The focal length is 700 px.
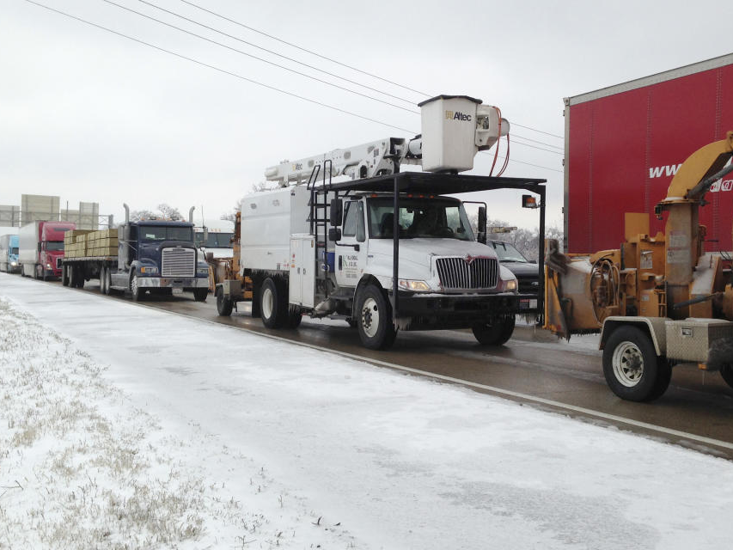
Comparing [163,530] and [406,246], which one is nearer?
[163,530]

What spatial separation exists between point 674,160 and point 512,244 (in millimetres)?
8972

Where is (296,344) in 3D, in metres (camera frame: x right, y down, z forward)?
(-1.22, 1.20, 12.12)

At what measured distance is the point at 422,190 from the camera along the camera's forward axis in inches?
485

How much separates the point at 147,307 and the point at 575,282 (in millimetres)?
14838

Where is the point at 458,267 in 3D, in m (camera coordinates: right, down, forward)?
(1.46, -0.12, 11.07)

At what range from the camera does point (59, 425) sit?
5.98 metres

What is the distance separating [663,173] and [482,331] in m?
4.08

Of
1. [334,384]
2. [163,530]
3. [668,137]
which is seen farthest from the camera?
[668,137]

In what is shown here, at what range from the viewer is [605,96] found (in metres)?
11.4

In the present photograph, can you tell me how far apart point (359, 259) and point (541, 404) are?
17.6ft

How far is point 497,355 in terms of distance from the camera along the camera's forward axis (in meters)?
11.3

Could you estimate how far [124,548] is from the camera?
3552mm

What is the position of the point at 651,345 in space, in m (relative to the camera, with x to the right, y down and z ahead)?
(2.99, 0.73, 7.31)

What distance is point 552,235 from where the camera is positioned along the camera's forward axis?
79289 millimetres

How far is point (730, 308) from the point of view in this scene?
7136 mm

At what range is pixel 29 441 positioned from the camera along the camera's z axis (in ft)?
18.1

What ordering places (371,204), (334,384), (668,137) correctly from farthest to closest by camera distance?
(371,204) > (668,137) > (334,384)

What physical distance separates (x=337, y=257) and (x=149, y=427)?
7.09m

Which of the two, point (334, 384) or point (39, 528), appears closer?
point (39, 528)

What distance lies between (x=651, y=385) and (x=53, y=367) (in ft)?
23.5

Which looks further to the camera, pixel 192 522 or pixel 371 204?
pixel 371 204

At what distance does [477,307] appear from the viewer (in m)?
11.1
